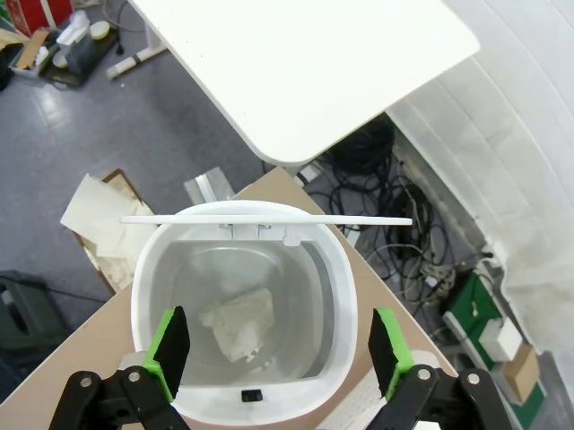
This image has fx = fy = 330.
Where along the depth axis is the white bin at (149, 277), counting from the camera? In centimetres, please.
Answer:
17.3 cm
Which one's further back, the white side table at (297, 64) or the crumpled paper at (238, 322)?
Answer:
the white side table
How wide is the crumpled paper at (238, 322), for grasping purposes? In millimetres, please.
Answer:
59 mm
